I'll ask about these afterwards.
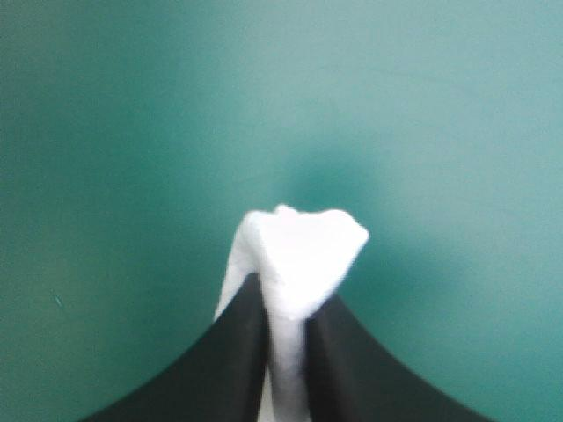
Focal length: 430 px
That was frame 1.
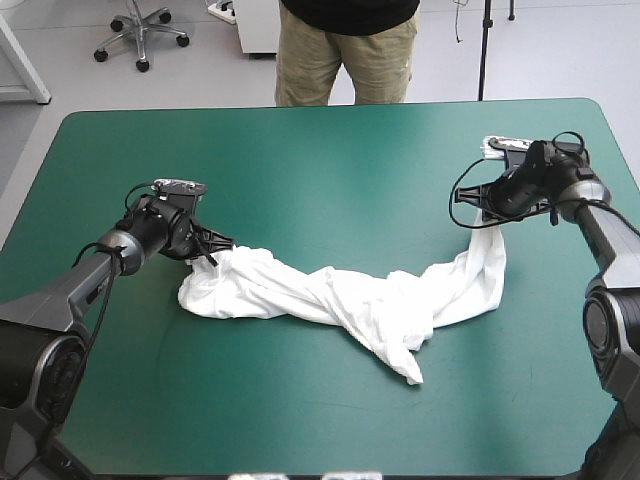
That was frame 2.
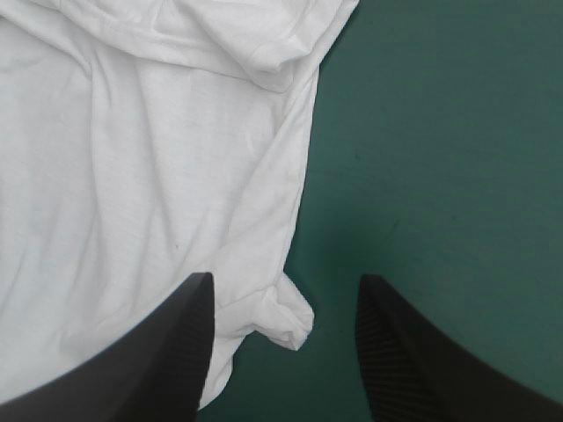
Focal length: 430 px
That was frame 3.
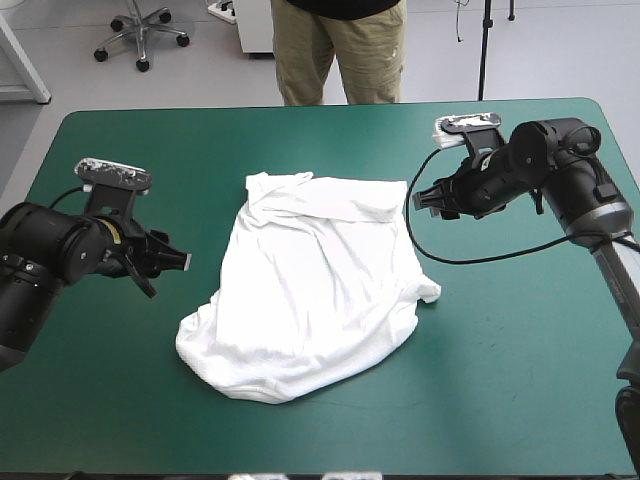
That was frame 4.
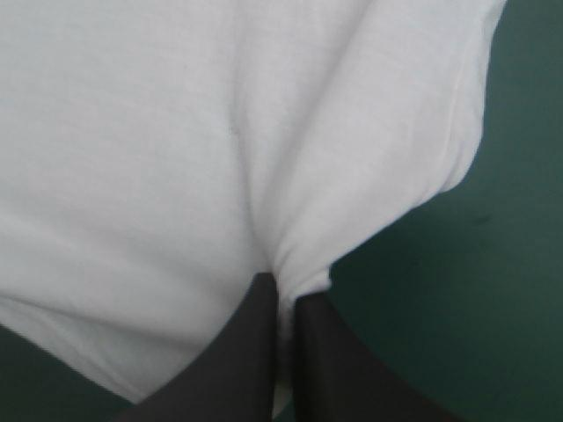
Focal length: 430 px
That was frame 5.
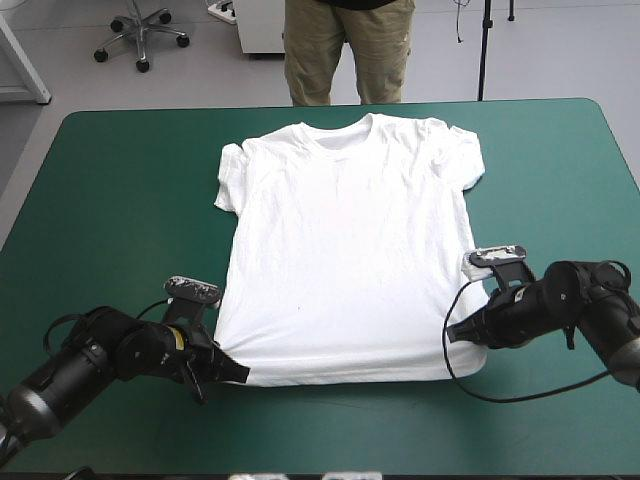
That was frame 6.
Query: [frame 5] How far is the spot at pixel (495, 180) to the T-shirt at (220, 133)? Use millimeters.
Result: 108 mm
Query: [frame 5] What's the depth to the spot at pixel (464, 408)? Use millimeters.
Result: 176 mm
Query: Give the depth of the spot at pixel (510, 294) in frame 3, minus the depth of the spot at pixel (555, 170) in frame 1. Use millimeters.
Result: 125 mm
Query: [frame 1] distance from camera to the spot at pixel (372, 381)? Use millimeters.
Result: 70 mm
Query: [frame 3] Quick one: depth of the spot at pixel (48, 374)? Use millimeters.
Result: 316 mm
